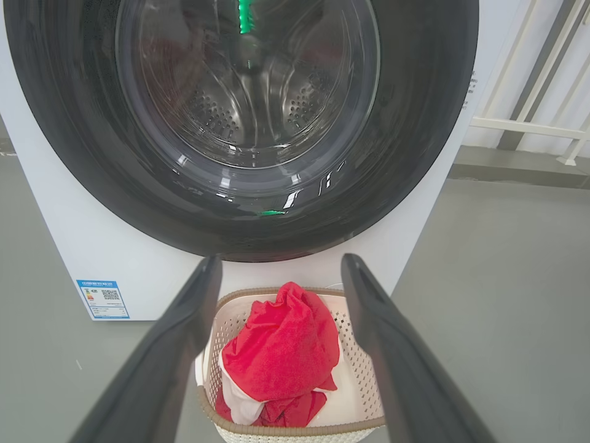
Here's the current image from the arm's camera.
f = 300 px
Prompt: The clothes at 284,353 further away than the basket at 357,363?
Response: no

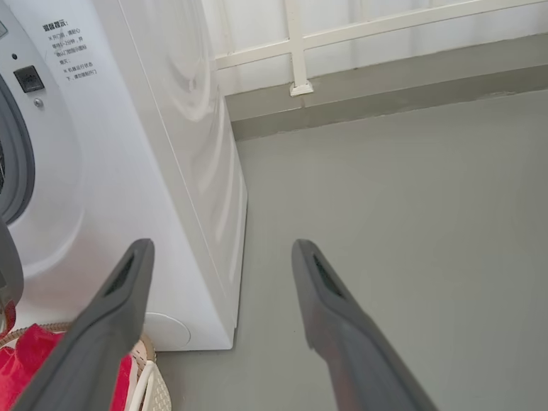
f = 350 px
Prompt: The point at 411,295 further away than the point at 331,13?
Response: no

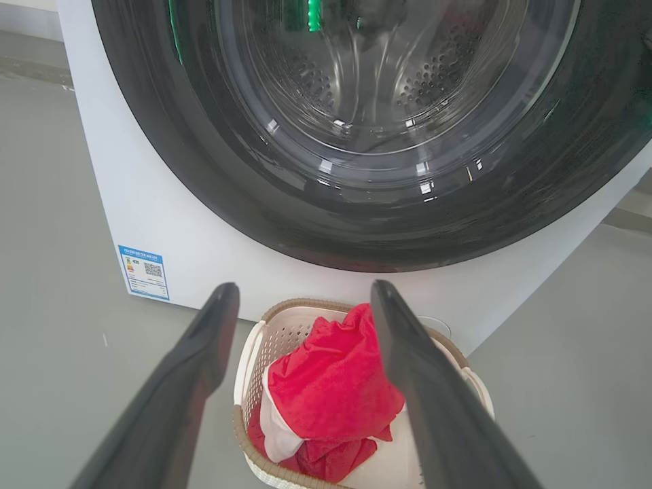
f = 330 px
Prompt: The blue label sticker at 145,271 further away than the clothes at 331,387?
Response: yes

